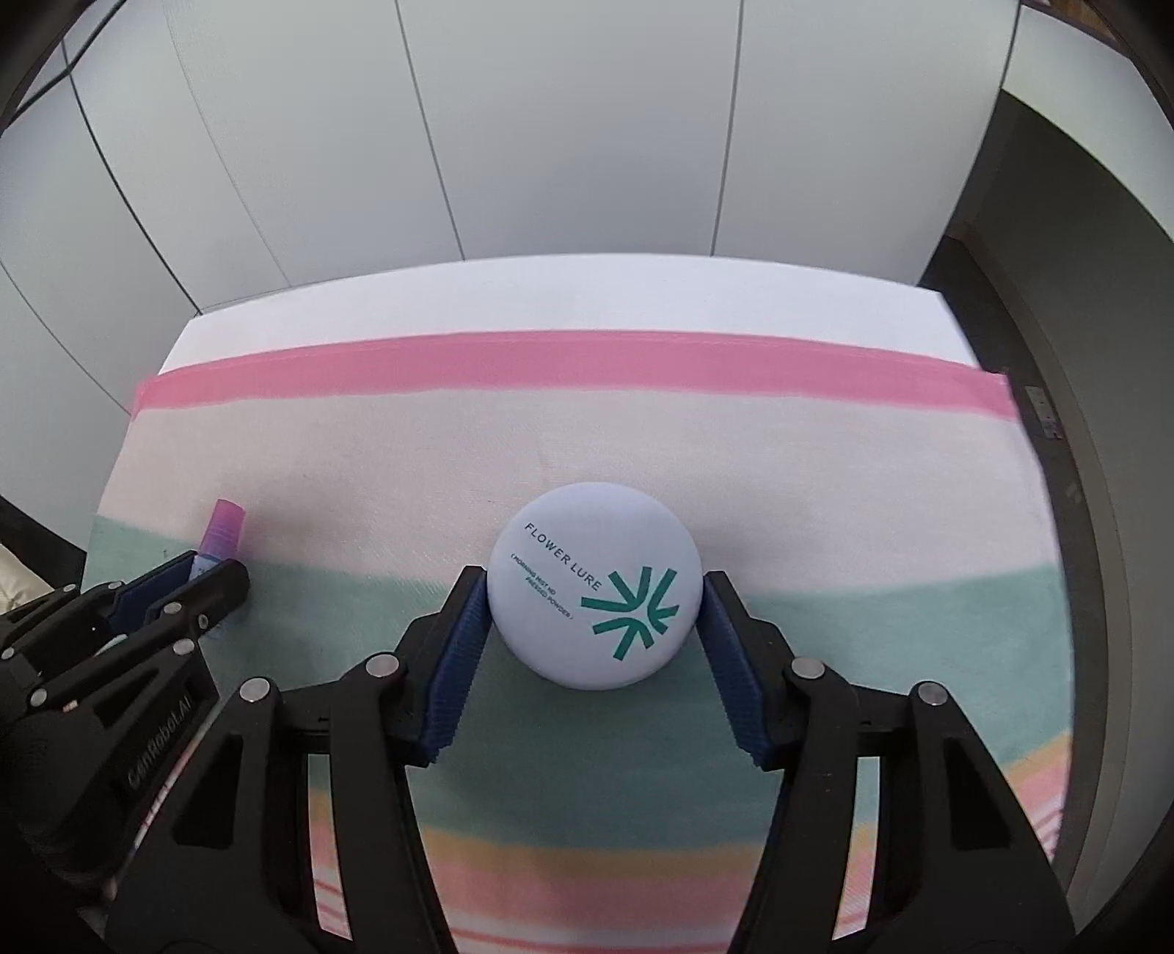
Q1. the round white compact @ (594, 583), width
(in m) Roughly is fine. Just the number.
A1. 0.05

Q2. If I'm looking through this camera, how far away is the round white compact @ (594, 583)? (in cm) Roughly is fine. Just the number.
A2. 11

